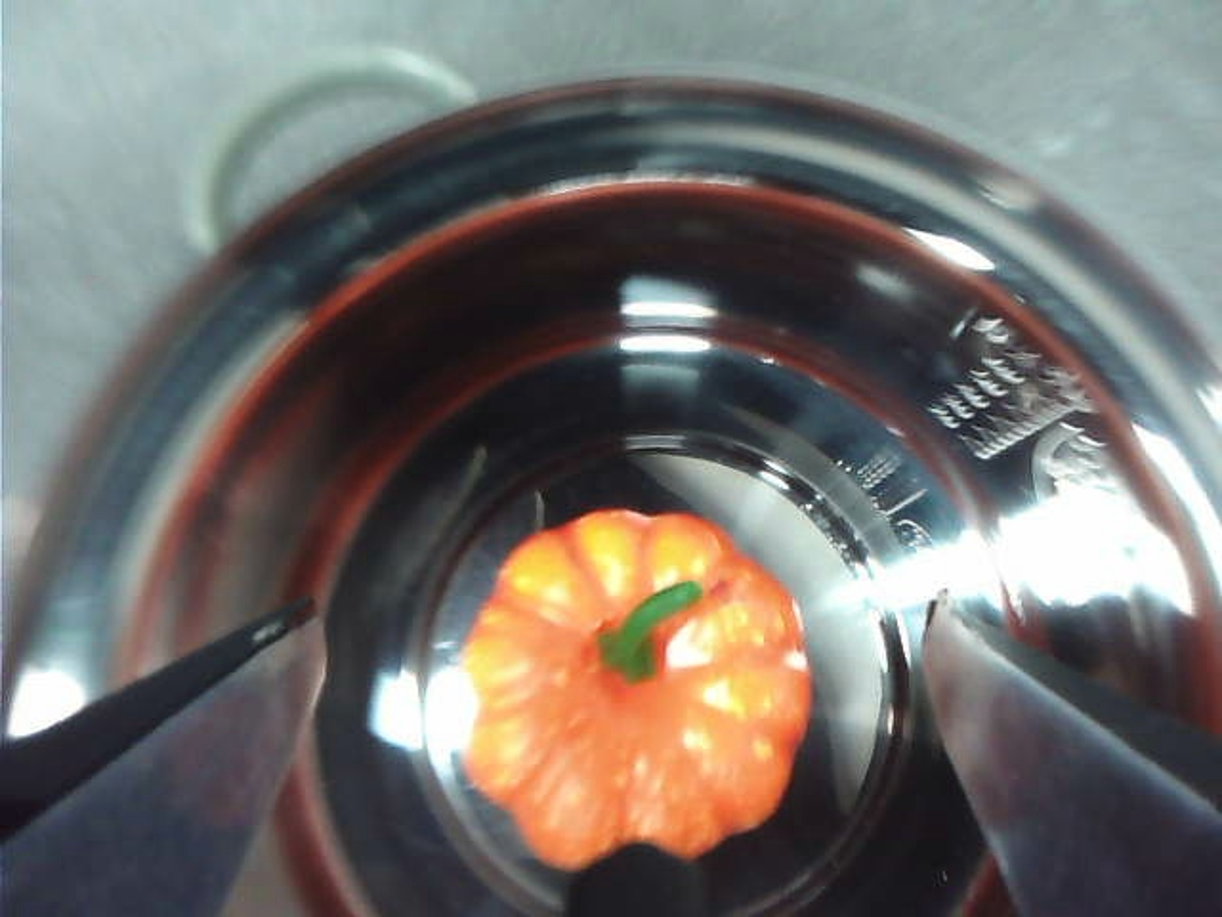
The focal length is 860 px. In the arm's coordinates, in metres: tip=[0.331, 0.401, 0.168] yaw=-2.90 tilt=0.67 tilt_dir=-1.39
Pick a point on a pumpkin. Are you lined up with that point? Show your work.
Pumpkin: pixel (636, 684)
Going straight down, the gripper lands at: (617, 636)
Offset right in the picture ≈ 0.005 m
Offset up in the picture ≈ -0.008 m
Picture right, in the arm's axes = (cos(yaw), sin(yaw)) = (cos(-2.90), sin(-2.90)) = (-0.971, -0.239)
Picture up, in the arm's axes = (-sin(yaw), cos(yaw)) = (0.239, -0.971)
Move = offset right × picture right + offset up × picture up = 0.005 × (-0.971, -0.239) + (-0.008) × (0.239, -0.971) = (-0.007, 0.007) m
New position = tip + move = (0.331, 0.401) + (-0.007, 0.007) = (0.324, 0.408) m
Distance to move = √((-0.007)² + 0.007²) = 0.010 m
Lined up (within 0.02 m)? 0.010 < 0.02, so yes
